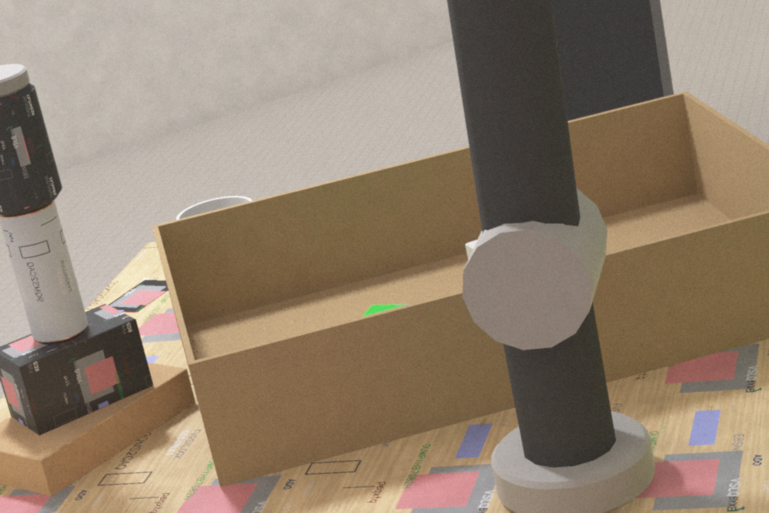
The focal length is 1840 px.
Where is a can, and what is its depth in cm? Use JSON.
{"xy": [45, 274], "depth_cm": 167.9}
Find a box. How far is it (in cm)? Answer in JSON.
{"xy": [90, 435], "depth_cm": 168.9}
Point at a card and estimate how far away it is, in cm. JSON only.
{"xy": [140, 296], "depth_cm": 209.8}
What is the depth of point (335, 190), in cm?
196.3
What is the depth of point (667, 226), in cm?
197.2
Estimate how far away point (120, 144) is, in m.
5.183
